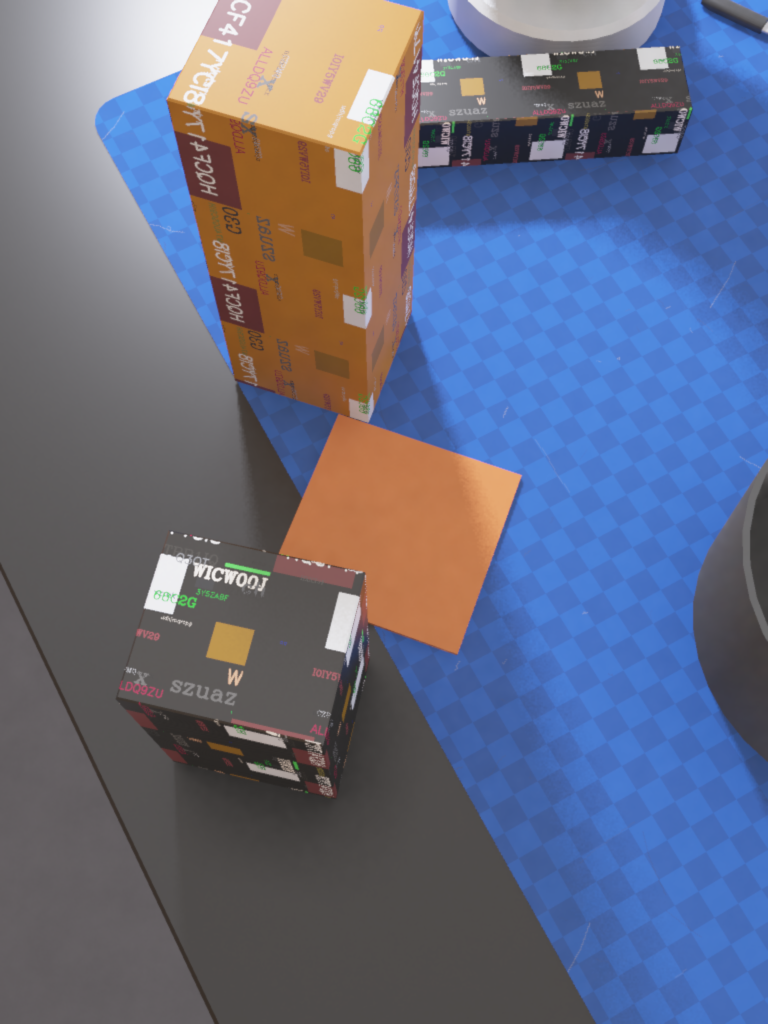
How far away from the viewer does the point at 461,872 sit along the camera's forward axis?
533 mm

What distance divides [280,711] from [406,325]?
0.893 ft

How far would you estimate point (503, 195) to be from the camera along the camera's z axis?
2.189 ft

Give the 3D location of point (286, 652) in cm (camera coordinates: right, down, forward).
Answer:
(-3.6, 5.1, 43.7)

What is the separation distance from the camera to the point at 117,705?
1.839 ft

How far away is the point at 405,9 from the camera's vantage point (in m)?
0.44

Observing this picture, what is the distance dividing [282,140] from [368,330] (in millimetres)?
124

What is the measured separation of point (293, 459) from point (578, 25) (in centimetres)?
29.7

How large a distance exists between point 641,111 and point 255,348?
0.25 meters

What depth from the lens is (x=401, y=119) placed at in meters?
0.46

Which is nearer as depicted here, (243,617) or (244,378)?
(243,617)

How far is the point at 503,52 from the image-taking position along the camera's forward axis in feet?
2.26

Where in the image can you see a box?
(306,188)

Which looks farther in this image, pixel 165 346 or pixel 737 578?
pixel 165 346

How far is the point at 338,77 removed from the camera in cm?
42.9

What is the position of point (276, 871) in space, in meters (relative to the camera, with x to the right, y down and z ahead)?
(-0.048, 0.161, 0.533)

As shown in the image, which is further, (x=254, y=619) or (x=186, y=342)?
(x=186, y=342)

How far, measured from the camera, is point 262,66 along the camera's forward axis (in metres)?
0.43
